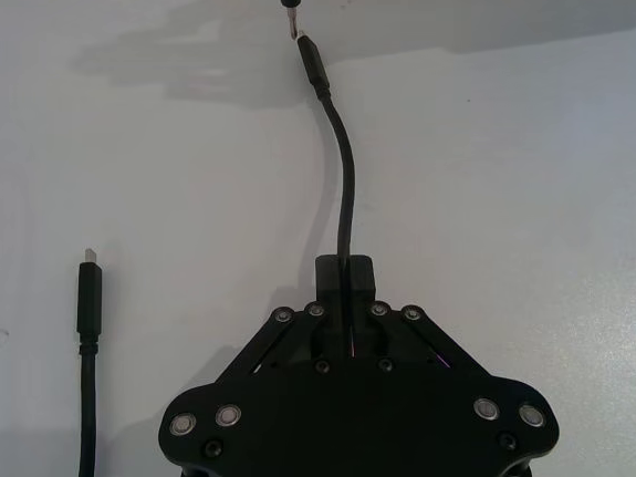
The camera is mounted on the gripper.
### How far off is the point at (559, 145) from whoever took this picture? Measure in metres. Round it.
0.22 meters

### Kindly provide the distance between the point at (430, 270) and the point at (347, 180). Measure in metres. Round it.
0.06 meters

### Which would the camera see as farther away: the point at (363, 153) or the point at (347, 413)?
the point at (363, 153)

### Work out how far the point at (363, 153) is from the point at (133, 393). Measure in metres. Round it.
0.16 meters

